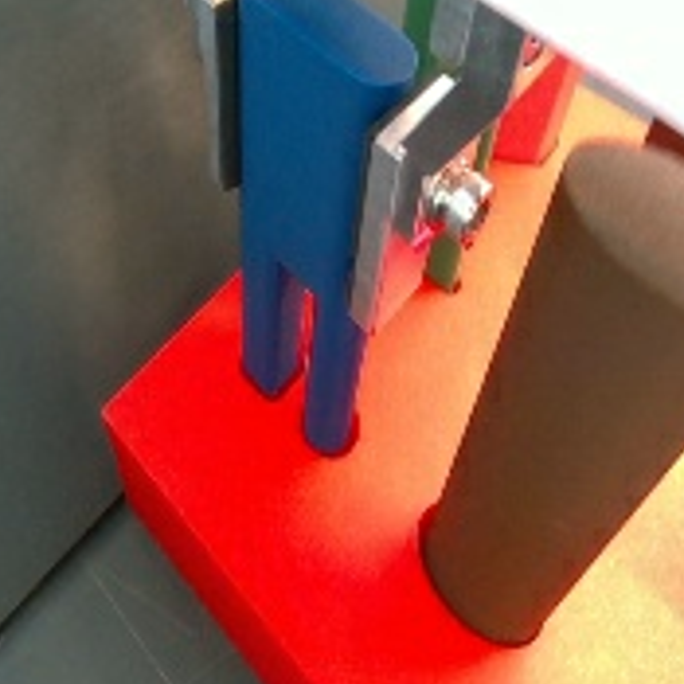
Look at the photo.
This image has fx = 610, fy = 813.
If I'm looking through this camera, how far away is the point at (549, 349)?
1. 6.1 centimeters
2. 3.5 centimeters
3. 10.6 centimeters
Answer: 3
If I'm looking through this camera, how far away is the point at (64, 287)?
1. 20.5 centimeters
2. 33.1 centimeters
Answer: 1
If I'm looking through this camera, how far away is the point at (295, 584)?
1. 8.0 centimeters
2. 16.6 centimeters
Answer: 2
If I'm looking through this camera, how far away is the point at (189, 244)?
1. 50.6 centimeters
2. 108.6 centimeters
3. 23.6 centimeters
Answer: 3
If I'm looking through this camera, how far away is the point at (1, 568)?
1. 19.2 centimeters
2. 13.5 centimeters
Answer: 1
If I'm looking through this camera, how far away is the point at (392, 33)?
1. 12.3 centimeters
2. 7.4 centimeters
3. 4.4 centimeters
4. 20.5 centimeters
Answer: 1
